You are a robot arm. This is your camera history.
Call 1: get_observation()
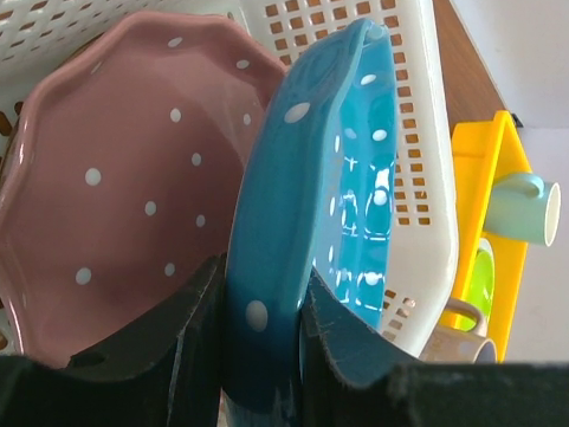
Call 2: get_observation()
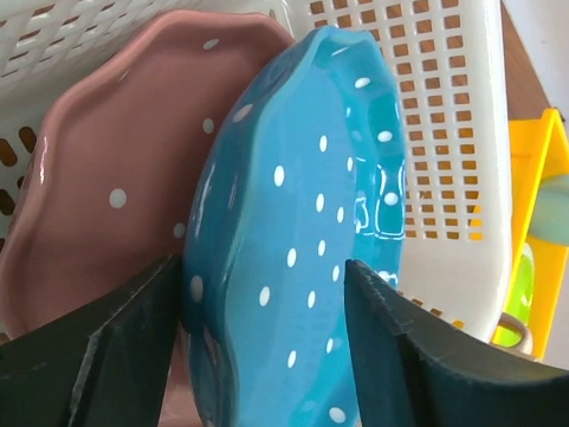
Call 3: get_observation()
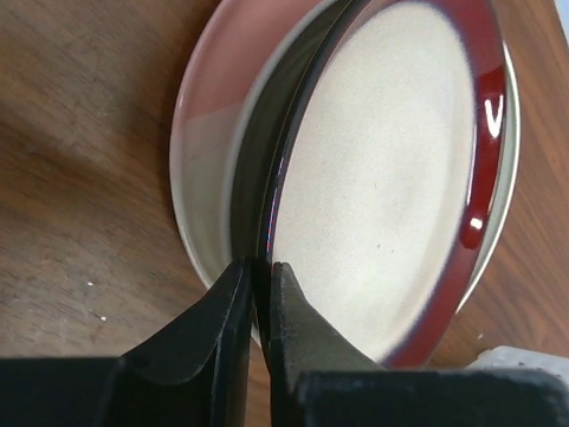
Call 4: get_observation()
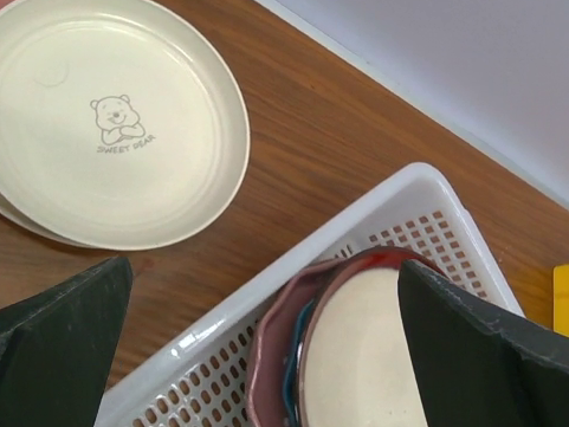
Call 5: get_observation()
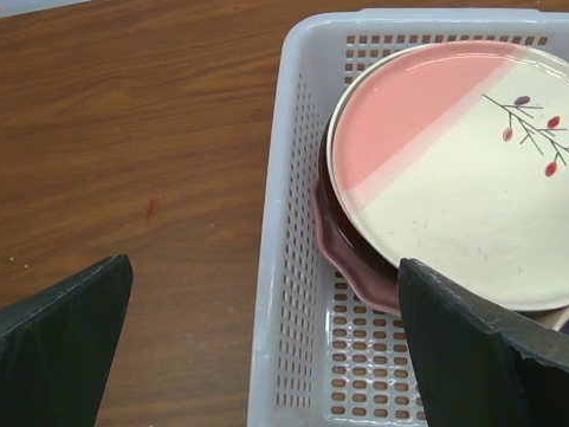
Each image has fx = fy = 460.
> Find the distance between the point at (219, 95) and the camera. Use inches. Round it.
19 inches
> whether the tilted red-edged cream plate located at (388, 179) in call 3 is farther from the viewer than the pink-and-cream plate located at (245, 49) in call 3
yes
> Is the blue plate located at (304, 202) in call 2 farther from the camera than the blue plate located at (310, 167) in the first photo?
yes
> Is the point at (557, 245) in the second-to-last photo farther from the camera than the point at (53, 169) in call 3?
yes
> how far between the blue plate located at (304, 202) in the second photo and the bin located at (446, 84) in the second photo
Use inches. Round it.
5 inches
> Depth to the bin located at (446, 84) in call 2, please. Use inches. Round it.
10 inches
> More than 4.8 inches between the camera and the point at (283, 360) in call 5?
yes
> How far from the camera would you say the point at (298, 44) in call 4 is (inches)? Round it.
19 inches
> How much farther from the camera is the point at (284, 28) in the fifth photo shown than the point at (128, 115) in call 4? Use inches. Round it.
6 inches
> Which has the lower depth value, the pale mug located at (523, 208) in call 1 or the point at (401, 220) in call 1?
the point at (401, 220) in call 1
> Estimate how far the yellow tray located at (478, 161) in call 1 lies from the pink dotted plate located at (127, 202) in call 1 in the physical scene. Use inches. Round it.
17 inches
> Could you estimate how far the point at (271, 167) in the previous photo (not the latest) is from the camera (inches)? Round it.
17 inches
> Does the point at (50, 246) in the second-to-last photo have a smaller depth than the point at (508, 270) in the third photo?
yes
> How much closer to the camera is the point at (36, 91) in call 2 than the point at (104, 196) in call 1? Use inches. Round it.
1 inch
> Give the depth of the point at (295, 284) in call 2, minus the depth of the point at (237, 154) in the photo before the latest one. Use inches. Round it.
-8 inches
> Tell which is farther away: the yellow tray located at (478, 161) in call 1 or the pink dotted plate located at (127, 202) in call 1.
the yellow tray
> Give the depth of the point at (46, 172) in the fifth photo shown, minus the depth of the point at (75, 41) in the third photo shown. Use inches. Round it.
12 inches
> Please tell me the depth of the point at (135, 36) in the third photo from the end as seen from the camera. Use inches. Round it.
7 inches
